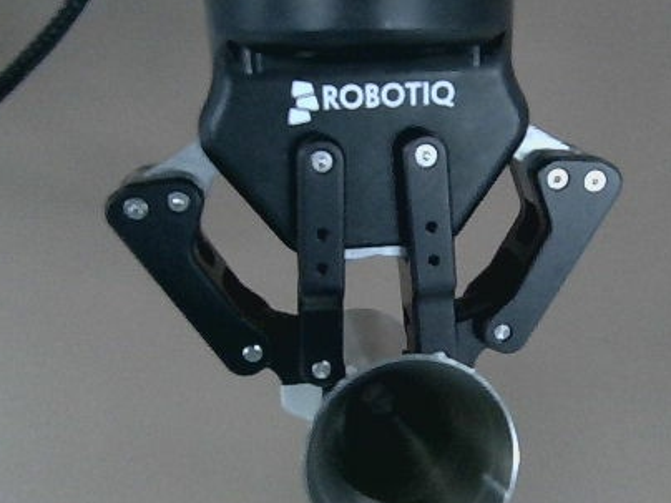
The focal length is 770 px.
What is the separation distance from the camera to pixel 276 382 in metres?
0.460

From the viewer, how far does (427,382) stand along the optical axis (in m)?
0.177

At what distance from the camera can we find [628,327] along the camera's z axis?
1.487 ft

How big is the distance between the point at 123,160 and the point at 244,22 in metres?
0.351

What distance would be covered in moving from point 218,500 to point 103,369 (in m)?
0.104

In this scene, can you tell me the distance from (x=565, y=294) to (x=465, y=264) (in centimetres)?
6.4

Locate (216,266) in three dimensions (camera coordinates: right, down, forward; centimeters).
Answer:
(-2.9, 0.4, 19.5)

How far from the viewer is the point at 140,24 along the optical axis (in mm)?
505

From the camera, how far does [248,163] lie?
0.589 feet

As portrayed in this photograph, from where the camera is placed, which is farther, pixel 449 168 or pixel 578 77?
pixel 578 77

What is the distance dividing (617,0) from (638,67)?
0.046 metres

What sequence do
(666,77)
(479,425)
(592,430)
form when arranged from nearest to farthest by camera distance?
(479,425), (592,430), (666,77)

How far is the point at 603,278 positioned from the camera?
0.460 meters

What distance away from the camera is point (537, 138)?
186 mm

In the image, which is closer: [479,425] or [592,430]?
[479,425]

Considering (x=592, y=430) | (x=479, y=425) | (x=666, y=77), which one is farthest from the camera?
(x=666, y=77)

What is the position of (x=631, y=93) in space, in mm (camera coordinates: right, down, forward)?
(187, -100, 479)

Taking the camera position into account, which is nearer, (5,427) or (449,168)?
(449,168)

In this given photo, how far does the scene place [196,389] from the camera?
1.516 feet

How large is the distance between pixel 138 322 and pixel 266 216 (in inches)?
12.14

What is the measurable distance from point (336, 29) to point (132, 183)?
2.32 inches

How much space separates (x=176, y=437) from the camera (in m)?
0.458

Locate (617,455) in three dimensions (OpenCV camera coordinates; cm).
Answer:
(16.8, 12.2, 44.0)
